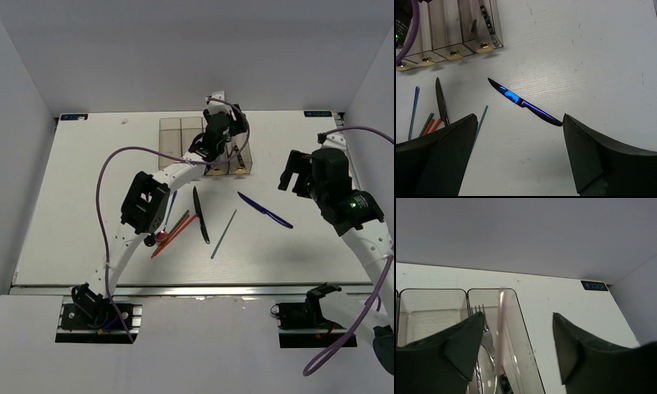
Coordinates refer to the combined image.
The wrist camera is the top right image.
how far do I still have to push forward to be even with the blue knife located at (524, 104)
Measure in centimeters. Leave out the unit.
15.5

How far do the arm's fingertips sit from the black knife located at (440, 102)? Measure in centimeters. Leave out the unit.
35.4

